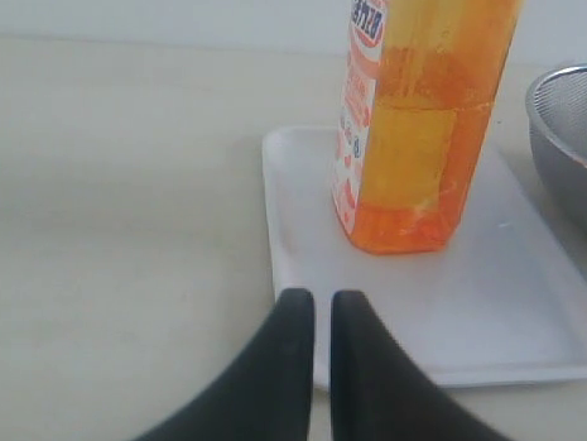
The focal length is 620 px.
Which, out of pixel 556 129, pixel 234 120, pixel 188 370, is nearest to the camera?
pixel 188 370

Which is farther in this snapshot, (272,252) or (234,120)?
(234,120)

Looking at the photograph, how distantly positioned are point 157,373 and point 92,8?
1.400 feet

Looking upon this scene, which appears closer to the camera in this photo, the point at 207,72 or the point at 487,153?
the point at 487,153

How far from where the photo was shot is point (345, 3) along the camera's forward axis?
629mm

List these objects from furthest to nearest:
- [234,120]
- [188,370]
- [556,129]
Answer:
[234,120] → [556,129] → [188,370]

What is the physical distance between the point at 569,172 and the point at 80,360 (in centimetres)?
31.7

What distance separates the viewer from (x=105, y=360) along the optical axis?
0.330 metres

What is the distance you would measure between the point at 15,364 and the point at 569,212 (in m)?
0.359

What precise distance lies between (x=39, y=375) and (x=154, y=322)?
6.0 cm

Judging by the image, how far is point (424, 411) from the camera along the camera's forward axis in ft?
0.233

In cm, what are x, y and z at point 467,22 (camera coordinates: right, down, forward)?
(9.0, -10.3, 31.4)

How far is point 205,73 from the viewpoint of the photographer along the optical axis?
60.7cm

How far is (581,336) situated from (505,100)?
311 millimetres

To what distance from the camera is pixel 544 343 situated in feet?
1.158

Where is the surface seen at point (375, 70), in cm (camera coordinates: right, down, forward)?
(4.5, -8.3, 33.7)

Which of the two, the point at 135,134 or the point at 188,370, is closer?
the point at 188,370

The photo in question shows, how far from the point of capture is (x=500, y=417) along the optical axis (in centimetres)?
31.3

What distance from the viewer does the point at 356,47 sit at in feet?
1.179

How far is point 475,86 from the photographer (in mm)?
335

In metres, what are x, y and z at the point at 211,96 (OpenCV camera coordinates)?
(-0.075, -0.113, 0.569)

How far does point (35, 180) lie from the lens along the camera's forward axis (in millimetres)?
451

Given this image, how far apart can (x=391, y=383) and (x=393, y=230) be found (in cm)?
32.1
